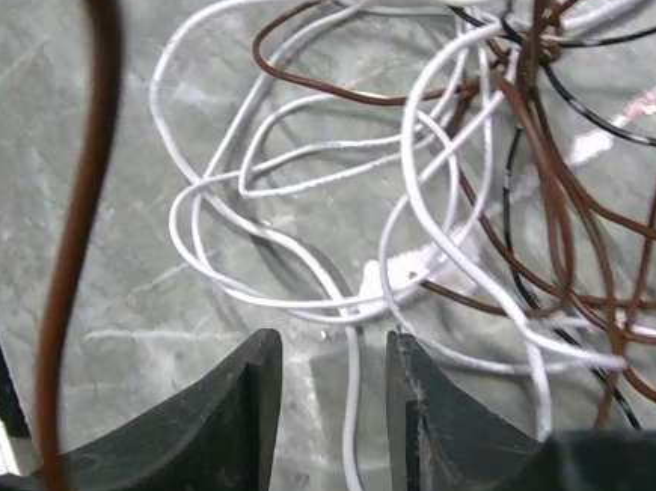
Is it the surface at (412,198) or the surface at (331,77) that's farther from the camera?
the surface at (331,77)

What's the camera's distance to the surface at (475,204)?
15.3cm

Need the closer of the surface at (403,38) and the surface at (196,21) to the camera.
the surface at (403,38)

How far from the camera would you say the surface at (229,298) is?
17.5cm

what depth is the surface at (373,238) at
16.2cm

